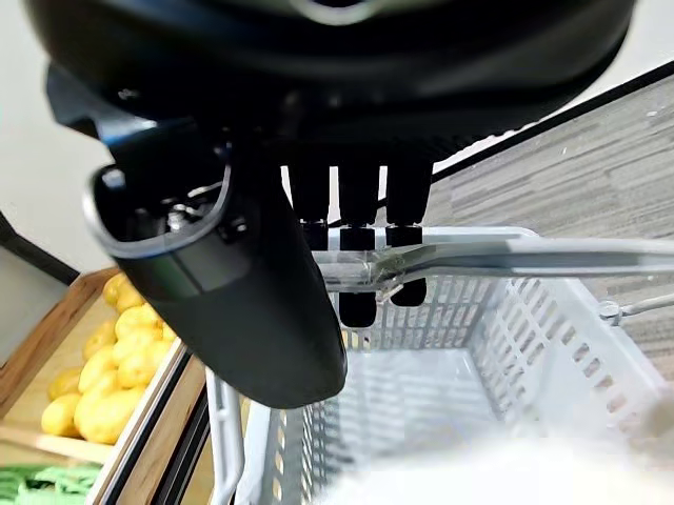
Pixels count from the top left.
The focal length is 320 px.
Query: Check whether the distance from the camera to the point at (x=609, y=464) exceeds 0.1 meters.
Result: Yep
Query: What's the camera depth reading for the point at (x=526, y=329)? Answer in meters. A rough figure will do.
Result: 0.31 meters
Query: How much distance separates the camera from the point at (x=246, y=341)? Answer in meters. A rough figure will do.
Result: 0.06 meters
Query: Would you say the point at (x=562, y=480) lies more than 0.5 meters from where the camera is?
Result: Nope
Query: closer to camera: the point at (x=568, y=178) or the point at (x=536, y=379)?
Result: The point at (x=536, y=379)
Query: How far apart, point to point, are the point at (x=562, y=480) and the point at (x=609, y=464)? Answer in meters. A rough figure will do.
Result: 0.04 meters
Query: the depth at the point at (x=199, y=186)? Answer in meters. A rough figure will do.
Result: 0.06 meters
